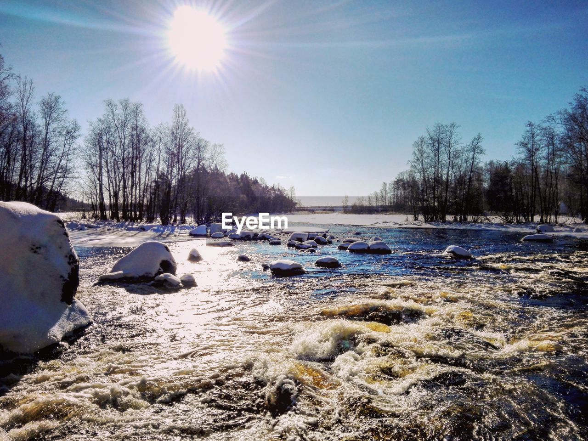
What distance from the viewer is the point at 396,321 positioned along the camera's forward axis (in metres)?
5.05

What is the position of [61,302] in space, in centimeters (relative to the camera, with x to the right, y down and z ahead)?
(-389, 138, 452)

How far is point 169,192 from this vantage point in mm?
28406

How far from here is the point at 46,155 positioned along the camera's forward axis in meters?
24.6

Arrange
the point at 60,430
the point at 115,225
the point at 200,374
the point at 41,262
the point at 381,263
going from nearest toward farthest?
the point at 60,430, the point at 200,374, the point at 41,262, the point at 381,263, the point at 115,225

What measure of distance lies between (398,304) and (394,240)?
14630 mm

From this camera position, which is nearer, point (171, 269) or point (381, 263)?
point (171, 269)

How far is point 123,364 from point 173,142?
31.6 meters

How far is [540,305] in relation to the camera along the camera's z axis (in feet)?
19.4

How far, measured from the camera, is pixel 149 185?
33938 millimetres

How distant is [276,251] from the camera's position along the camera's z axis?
1481cm

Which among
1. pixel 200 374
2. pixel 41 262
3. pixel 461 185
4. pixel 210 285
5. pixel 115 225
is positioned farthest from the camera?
pixel 461 185

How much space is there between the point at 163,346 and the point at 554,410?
480cm

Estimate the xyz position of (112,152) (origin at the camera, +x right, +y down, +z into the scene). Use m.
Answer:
(-20.70, -7.72, 30.77)

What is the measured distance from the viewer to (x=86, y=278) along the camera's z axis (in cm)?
809

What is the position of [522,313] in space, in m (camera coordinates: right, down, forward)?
(4.60, 1.87, 5.43)

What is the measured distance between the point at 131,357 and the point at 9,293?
1.99 meters

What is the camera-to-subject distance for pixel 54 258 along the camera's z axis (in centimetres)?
466

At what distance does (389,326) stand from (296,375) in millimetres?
2293

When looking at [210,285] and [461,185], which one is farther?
[461,185]

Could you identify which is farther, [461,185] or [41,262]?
[461,185]

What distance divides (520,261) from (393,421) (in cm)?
1195

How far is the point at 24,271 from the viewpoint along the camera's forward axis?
4152 mm
